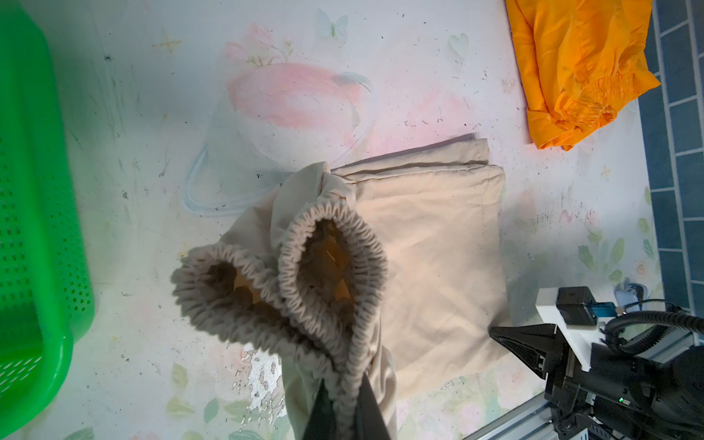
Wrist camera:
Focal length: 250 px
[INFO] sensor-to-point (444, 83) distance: 0.368 metres
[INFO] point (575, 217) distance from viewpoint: 0.448 metres
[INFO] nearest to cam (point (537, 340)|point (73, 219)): Point (73, 219)
